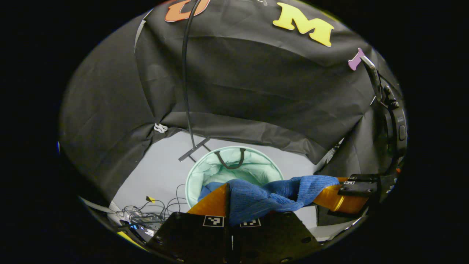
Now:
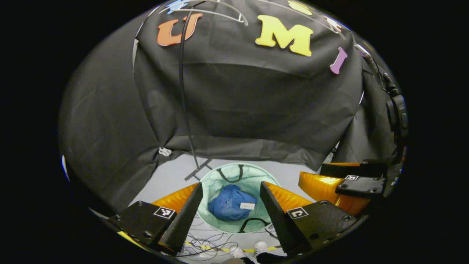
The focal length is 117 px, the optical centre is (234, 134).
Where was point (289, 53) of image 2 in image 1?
[308, 39]
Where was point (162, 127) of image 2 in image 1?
[160, 101]
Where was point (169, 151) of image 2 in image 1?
[165, 128]
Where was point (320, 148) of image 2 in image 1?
[323, 141]
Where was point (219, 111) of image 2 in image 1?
[223, 88]
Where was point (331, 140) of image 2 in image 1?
[336, 135]
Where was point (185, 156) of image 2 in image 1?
[182, 133]
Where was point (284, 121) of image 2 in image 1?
[292, 106]
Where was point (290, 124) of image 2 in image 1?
[298, 110]
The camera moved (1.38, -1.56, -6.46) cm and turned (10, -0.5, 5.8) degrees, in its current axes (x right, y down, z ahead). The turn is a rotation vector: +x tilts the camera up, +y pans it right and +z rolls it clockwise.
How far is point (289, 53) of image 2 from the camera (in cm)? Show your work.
In image 1: (308, 39)
Lens distortion: too large to triangulate
Estimated depth ~ 42.7 cm
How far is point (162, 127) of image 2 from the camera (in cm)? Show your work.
In image 1: (160, 101)
Lens distortion: too large to triangulate
Estimated depth ~ 80.7 cm
